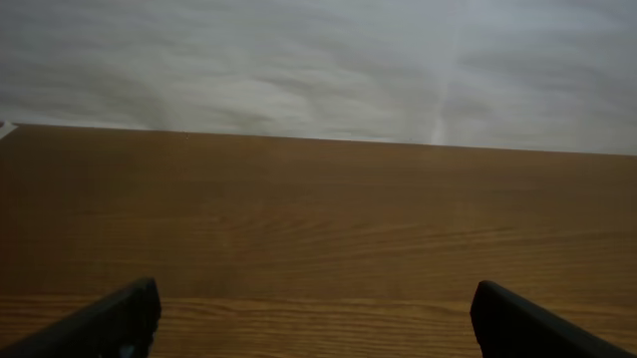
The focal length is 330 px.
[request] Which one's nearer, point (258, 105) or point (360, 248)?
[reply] point (360, 248)
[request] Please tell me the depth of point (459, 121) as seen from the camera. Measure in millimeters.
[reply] 620
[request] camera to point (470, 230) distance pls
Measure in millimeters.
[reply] 418
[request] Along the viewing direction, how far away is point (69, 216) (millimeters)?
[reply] 381
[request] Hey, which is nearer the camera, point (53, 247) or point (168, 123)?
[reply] point (53, 247)
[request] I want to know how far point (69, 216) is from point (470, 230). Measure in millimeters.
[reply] 496
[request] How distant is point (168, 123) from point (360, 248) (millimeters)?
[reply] 430
